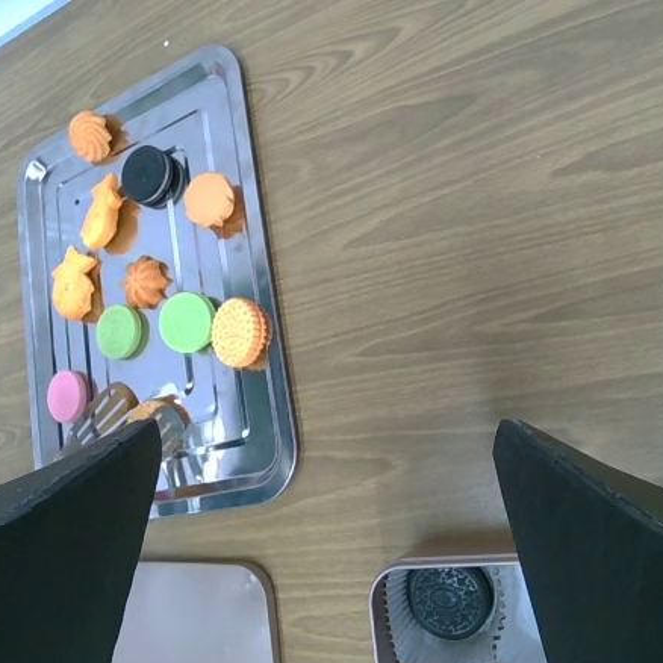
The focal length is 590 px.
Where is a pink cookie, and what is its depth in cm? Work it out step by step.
Location: (68, 385)
Edges: (67, 371), (67, 421)
Span in the image = 421 - 371 = 50 px
Physical span ≈ 4.2 cm
Distance from the camera = focal length * physical span / span in the image = 590 * 4.2 / 50 = 49.6 cm
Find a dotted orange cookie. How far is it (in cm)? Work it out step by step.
Location: (239, 326)
Edges: (241, 298), (241, 367)
Span in the image = 367 - 298 = 69 px
Physical span ≈ 4.6 cm
Distance from the camera = focal length * physical span / span in the image = 590 * 4.6 / 69 = 39.3 cm
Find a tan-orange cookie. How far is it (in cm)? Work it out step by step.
Location: (88, 135)
Edges: (78, 113), (101, 159)
Span in the image = sqrt((101 - 78)^2 + (159 - 113)^2) = 51 px
Physical span ≈ 4.3 cm
Distance from the camera = focal length * physical span / span in the image = 590 * 4.3 / 51 = 49.7 cm
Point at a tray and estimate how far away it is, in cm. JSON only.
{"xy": [236, 457], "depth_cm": 41.7}
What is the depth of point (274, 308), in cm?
40.5
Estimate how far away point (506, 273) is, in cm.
34.2
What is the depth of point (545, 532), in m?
0.12
